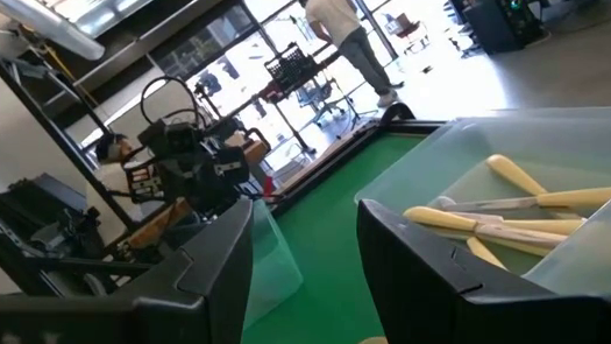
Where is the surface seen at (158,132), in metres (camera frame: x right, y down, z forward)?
(-0.247, -0.067, 0.623)

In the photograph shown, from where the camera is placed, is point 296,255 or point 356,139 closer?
point 296,255

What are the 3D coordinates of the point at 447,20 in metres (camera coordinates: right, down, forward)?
(1.673, -1.793, 4.544)

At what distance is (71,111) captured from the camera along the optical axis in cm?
399.5

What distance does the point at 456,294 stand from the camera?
0.065 m

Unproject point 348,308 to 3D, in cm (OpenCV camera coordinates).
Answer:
(4.4, 14.3, 40.9)

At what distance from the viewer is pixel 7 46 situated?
3.399m

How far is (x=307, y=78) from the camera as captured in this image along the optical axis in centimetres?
438.0

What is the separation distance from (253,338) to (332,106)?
414.8 cm

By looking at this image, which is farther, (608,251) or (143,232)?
(143,232)

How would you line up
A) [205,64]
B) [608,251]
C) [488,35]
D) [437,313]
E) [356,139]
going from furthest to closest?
[205,64] > [488,35] > [356,139] > [608,251] > [437,313]

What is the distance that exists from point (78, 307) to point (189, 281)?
2.8 centimetres

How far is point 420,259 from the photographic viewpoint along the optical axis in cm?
7.5

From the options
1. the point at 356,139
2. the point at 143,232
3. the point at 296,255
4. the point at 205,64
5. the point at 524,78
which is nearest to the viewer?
the point at 296,255

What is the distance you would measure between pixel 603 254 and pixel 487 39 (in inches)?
163.16

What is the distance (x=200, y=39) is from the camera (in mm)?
4197

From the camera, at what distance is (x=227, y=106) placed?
14.226 feet

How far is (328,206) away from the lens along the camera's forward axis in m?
0.669

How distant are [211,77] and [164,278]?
14.634ft

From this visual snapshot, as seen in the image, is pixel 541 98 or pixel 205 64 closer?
pixel 541 98

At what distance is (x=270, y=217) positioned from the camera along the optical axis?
62.6 centimetres

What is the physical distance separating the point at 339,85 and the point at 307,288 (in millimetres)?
4149

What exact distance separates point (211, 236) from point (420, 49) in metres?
5.017
